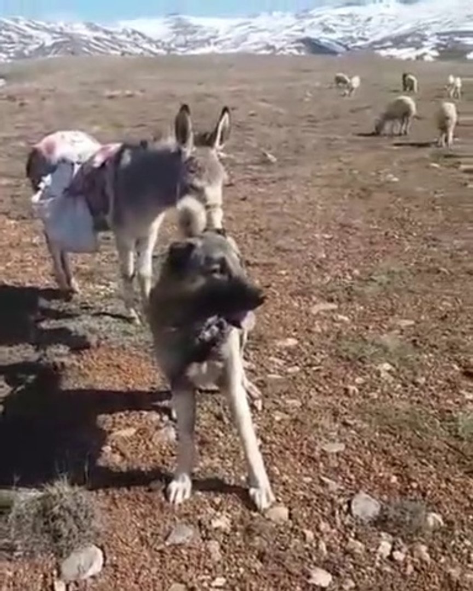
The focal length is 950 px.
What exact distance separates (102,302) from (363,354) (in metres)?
1.95

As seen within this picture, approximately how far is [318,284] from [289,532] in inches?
126

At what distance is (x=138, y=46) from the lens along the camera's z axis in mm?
64688

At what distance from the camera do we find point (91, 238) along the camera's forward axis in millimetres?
6047

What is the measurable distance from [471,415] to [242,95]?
28917 millimetres

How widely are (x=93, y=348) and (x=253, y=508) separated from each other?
77.5 inches

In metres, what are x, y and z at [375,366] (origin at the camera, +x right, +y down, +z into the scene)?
(0.77, 0.40, 5.27)

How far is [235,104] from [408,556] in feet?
83.3

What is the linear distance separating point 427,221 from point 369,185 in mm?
2571

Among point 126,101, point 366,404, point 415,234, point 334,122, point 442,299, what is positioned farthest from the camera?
point 126,101

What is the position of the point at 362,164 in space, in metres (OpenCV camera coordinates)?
(1.84, -1.91, 13.83)

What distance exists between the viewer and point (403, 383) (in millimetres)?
5043

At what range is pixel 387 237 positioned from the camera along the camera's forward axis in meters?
8.34

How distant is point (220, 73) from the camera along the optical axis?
53031 millimetres

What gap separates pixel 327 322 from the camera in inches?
235

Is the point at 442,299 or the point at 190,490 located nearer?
the point at 190,490

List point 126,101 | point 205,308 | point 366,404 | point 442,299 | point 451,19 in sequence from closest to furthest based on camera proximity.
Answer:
point 205,308 → point 366,404 → point 442,299 → point 126,101 → point 451,19

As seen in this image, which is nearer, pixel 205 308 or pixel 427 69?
pixel 205 308

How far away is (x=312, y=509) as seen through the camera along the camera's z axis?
12.9 ft

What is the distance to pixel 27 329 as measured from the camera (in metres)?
5.97

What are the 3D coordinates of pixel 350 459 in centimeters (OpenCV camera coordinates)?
(52, 74, 429)

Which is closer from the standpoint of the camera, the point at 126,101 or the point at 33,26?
the point at 126,101

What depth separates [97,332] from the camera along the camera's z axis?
575cm
